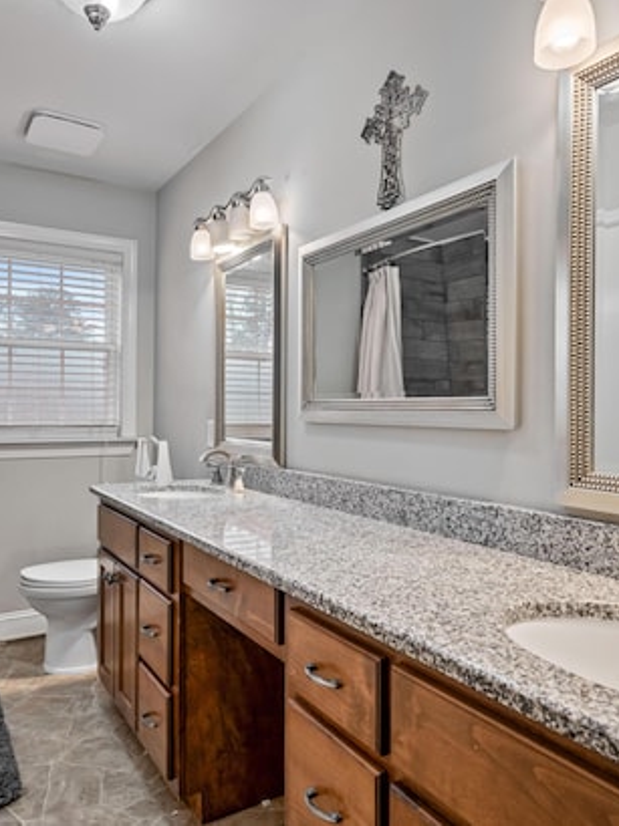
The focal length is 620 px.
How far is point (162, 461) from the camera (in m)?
3.018
